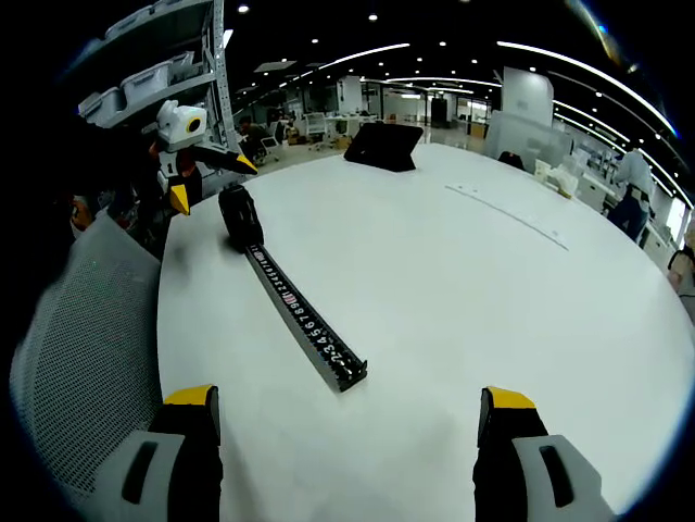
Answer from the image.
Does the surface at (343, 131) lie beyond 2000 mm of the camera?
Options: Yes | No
Yes
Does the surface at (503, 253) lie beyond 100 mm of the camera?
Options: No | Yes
Yes
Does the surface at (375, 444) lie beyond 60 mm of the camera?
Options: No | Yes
Yes
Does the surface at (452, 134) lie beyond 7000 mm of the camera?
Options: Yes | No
No
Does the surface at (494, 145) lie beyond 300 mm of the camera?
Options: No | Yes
Yes
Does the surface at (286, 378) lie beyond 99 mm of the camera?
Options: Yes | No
Yes
